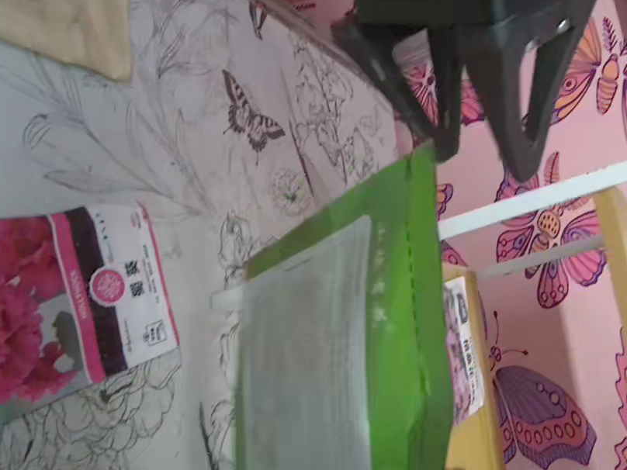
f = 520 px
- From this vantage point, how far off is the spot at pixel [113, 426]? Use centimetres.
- approx. 39.9 cm
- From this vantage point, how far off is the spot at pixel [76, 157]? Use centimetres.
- approx. 41.9 cm
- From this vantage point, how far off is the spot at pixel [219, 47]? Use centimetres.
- approx. 55.4 cm
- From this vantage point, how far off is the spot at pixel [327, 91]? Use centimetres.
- approx. 68.9 cm
